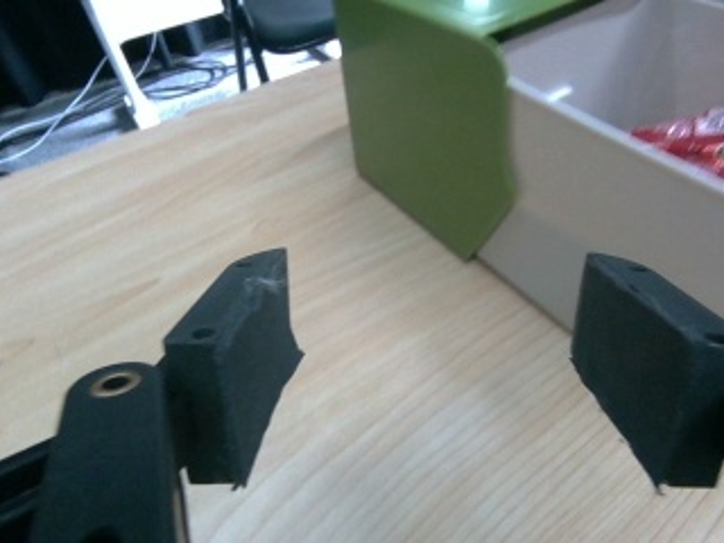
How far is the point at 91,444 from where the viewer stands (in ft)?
0.191

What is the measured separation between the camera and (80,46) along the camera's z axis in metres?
1.813

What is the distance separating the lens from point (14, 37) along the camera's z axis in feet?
5.705

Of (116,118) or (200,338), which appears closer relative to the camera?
(200,338)

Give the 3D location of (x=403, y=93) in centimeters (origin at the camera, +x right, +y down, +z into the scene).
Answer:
(2.2, -9.3, 25.6)

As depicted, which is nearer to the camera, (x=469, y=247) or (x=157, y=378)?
(x=157, y=378)

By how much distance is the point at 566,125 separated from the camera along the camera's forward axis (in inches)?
7.00

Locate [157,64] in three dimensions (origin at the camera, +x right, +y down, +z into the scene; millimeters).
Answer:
(-803, -815, 1957)

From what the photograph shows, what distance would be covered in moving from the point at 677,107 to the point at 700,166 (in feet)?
0.273

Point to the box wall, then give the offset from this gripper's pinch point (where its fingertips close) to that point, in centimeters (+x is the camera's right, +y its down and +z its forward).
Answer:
[612,209], offset (7.8, -3.0, 6.9)

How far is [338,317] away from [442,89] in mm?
129

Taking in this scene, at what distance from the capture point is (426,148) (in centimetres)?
26.2

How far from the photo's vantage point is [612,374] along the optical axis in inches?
3.44

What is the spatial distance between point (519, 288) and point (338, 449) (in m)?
0.126

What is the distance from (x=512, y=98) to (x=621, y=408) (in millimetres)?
146

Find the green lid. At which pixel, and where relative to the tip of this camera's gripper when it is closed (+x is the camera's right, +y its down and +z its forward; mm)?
(424, 125), offset (16, -83, 142)

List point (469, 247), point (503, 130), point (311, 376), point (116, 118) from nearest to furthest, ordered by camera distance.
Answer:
point (503, 130) < point (311, 376) < point (469, 247) < point (116, 118)

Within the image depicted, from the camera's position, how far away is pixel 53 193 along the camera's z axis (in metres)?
0.382

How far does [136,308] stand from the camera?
29.0 centimetres
